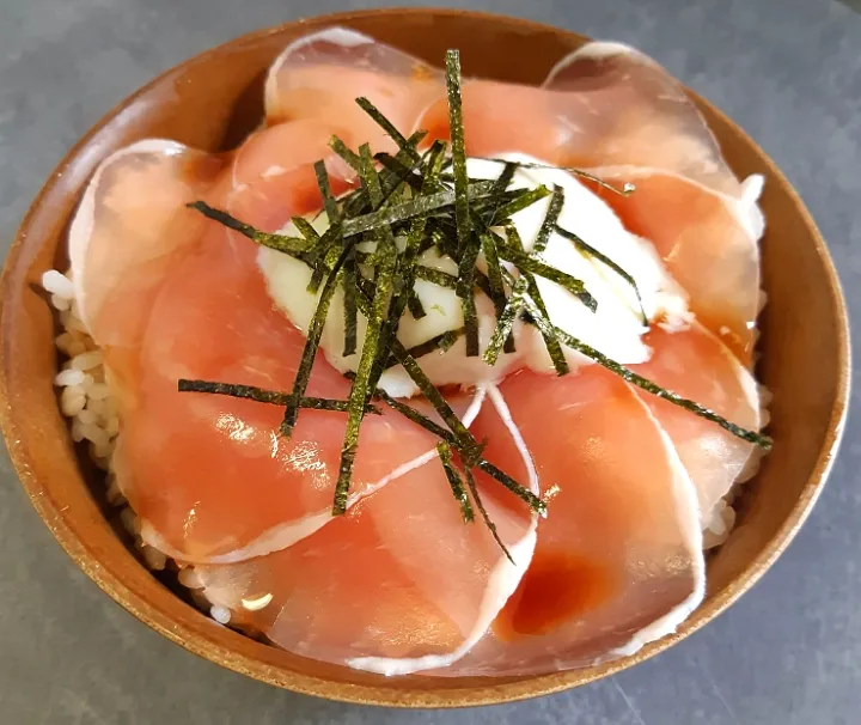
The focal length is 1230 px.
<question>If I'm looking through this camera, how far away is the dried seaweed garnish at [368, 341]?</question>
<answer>21.5 centimeters.</answer>
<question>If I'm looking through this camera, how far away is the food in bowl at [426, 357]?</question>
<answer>22.4 centimeters.</answer>
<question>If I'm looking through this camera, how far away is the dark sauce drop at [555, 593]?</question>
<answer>21.7 centimeters.</answer>
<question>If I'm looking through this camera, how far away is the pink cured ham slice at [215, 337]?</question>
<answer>22.3 centimeters.</answer>
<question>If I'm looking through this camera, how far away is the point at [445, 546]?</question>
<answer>21.2 centimeters.</answer>
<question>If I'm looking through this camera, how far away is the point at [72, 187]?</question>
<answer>24.2 centimeters.</answer>
